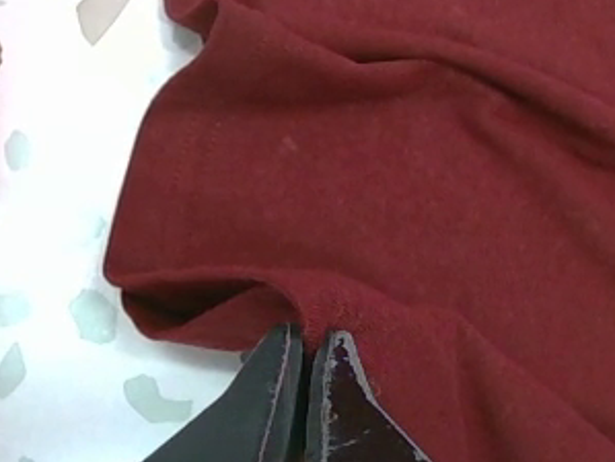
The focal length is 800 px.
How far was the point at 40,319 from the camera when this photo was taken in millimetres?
219

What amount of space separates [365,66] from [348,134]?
2.1 cm

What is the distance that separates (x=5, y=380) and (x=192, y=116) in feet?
0.286

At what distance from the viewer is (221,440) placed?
93mm

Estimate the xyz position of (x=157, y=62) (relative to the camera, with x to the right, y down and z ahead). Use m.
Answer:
(-0.044, -0.049, 0.236)

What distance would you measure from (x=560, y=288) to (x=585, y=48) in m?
0.083

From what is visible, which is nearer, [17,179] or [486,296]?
[17,179]

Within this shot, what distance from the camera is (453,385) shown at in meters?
0.233

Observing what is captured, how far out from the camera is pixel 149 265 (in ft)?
0.719

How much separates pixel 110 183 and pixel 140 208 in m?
0.014

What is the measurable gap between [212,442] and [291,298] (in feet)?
0.408

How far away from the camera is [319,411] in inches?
3.99

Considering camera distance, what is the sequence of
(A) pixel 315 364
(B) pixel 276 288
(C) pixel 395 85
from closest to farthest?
1. (A) pixel 315 364
2. (B) pixel 276 288
3. (C) pixel 395 85

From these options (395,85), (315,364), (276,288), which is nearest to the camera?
(315,364)

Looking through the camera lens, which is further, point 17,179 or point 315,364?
point 17,179

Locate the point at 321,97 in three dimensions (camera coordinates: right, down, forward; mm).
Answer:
(4, -40, 239)

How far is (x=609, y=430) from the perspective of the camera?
9.65 inches

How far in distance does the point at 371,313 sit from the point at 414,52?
0.081 meters

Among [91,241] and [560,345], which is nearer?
[91,241]

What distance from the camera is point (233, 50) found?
0.224 meters

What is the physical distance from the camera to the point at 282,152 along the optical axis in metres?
0.237

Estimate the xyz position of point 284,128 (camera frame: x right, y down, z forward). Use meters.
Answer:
(-0.007, -0.031, 0.239)

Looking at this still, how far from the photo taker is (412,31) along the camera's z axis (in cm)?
24.9
